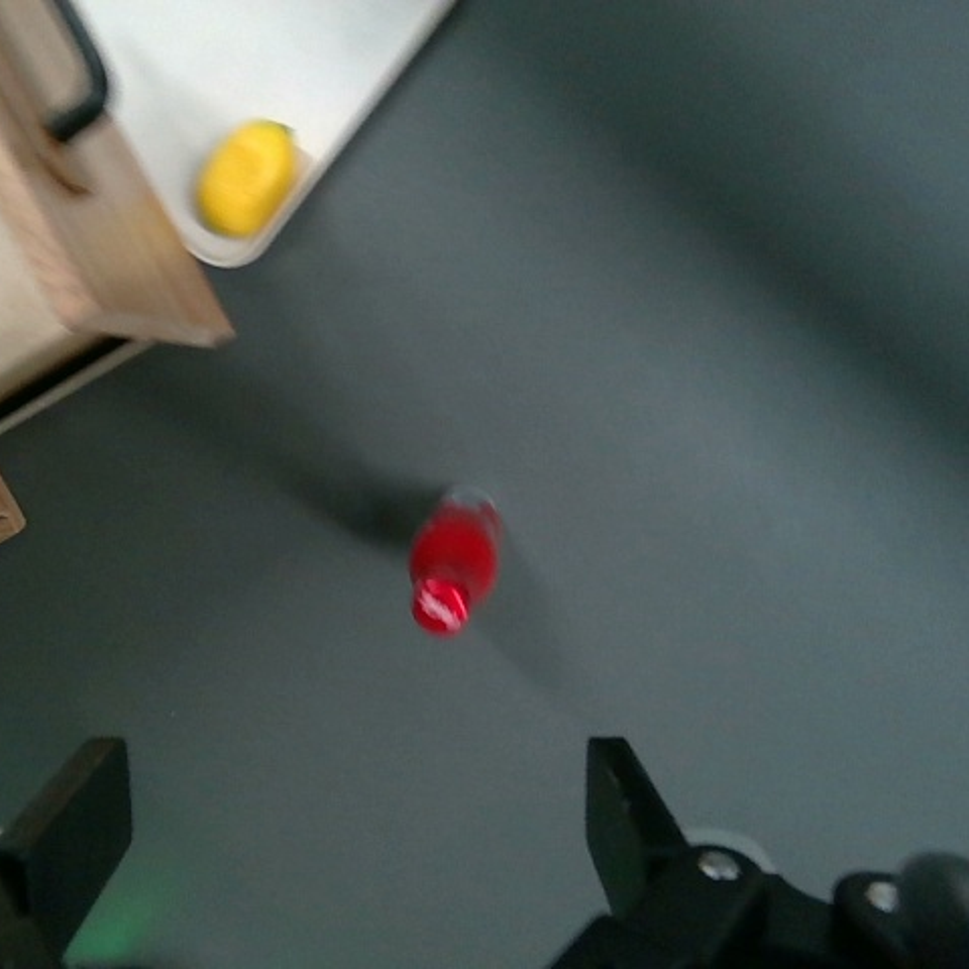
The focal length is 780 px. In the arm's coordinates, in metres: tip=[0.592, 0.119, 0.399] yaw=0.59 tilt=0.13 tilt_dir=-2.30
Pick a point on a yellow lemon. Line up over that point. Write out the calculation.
Yellow lemon: at (249, 172)
Going straight down, the gripper lands at: (462, 466)
Offset right in the image ≈ -0.133 m
Offset up in the image ≈ 0.199 m
Image right, in the arm's axes = (cos(yaw), sin(yaw)) = (cos(0.59), sin(0.59)) = (0.831, 0.556)
Image up, in the arm's axes = (-sin(yaw), cos(yaw)) = (-0.556, 0.831)
Move = offset right × image right + offset up × image up = -0.133 × (0.831, 0.556) + 0.199 × (-0.556, 0.831) = (-0.221, 0.091) m
Goal = tip + move = (0.592, 0.119) + (-0.221, 0.091) = (0.371, 0.210) m
Distance to move = √((-0.221)² + 0.091²) = 0.239 m
Lined up already (within 0.02 m)? 0.239 ≥ 0.02, so no
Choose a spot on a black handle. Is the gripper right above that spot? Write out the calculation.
Black handle: at (73, 120)
Going straight down, the gripper lands at: (462, 466)
Offset right in the image ≈ -0.143 m
Offset up in the image ≈ 0.176 m
Image right, in the arm's axes = (cos(yaw), sin(yaw)) = (cos(0.59), sin(0.59)) = (0.831, 0.556)
Image up, in the arm's axes = (-sin(yaw), cos(yaw)) = (-0.556, 0.831)
Move = offset right × image right + offset up × image up = -0.143 × (0.831, 0.556) + 0.176 × (-0.556, 0.831) = (-0.217, 0.067) m
Goal = tip + move = (0.592, 0.119) + (-0.217, 0.067) = (0.375, 0.186) m
Distance to move = √((-0.217)² + 0.067²) = 0.227 m
Lined up (within 0.02 m)? 0.227 ≥ 0.02, so no
